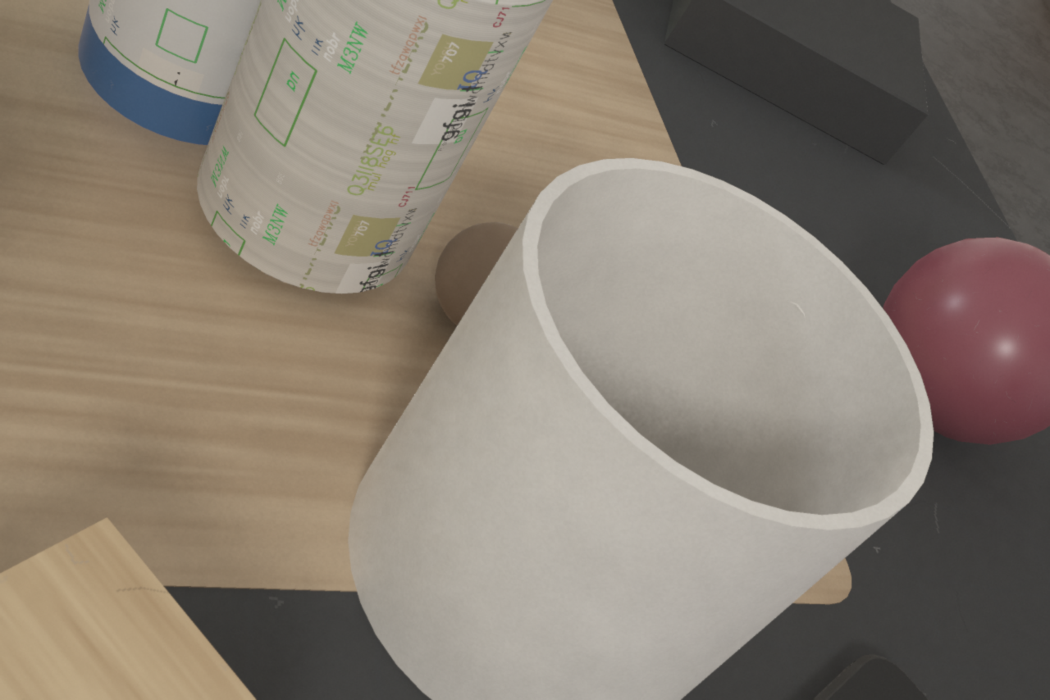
**Question:** Please determine whether pixel x=271, y=344 is closer to the camera than the ball near x=979, y=337.
**Answer:** Yes

**Question:** what is the distance from camera to pixel x=918, y=347 minus the distance to the mug near x=584, y=513
Report lengths in cm. Answer in a sentence.
**Answer:** Pixel x=918, y=347 is more remote from the camera than the mug near x=584, y=513 by 16.1 cm.

**Question:** Depth reading at pixel x=597, y=483, in cm? Answer in a sentence.
**Answer:** The camera depth at pixel x=597, y=483 is 21.8 cm.

**Question:** Pixel x=175, y=693 is less than 11 cm from camera, true?
**Answer:** No

